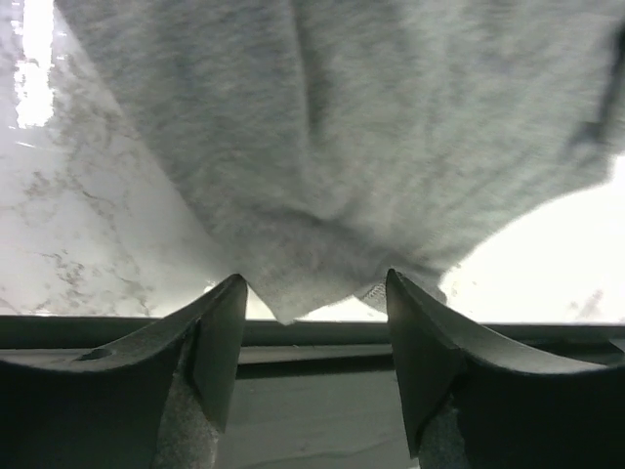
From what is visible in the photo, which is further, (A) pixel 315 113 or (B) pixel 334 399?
(B) pixel 334 399

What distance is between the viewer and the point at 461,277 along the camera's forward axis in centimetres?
20.8

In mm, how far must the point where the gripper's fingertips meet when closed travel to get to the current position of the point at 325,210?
29

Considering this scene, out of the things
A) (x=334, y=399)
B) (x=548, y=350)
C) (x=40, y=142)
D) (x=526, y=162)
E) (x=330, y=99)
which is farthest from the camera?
(x=548, y=350)

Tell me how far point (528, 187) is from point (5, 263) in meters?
0.22

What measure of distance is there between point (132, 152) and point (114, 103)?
0.59 inches

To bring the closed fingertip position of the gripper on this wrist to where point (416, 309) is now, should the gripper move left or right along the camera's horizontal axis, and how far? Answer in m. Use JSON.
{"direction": "right", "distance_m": 0.029}

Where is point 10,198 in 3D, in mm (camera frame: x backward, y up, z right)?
(-110, 11, -89)

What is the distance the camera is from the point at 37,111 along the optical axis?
3.99 inches

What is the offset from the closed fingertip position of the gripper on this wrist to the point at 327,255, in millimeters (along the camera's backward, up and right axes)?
(-16, 10, 6)

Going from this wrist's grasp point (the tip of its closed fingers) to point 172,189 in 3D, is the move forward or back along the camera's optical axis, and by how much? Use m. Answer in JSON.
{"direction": "back", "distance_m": 0.024}

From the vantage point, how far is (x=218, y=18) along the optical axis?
0.346ft

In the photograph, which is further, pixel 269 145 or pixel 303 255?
pixel 303 255

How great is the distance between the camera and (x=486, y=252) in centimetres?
20.6

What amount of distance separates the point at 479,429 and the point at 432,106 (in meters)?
0.12

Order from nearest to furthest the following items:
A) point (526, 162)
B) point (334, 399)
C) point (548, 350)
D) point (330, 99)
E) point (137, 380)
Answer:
point (137, 380)
point (330, 99)
point (526, 162)
point (334, 399)
point (548, 350)

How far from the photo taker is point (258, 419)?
0.669 ft

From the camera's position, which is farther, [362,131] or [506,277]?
[506,277]

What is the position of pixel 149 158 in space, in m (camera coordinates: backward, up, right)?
(-0.118, 0.024, -0.052)

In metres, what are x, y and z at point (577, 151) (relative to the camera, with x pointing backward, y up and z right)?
(-0.190, 0.042, 0.131)

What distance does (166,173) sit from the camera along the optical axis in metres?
0.12

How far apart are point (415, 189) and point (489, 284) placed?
0.316 feet

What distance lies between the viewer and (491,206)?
7.39 inches

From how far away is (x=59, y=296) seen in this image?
0.13 m

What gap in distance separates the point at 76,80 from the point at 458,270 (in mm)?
184

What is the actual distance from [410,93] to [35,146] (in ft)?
0.40

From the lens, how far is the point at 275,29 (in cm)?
11.2
